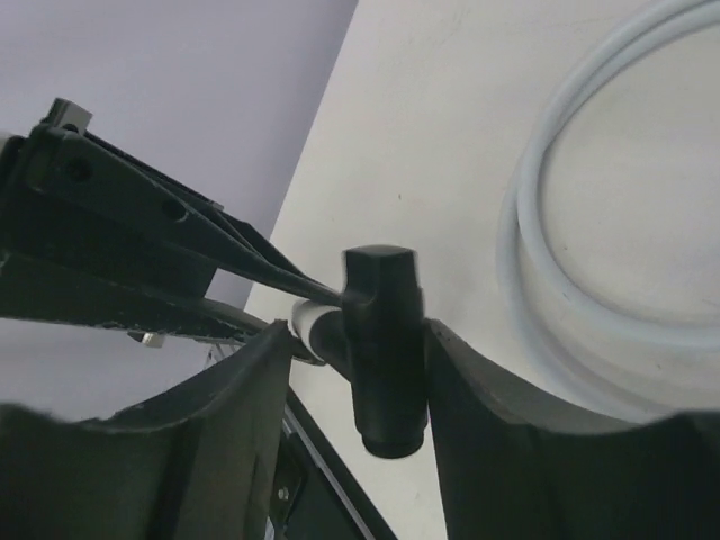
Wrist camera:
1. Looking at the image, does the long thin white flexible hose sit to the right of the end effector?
yes
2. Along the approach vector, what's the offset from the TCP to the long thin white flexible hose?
22.3 cm
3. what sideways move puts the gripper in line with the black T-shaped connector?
0.8 cm to the right
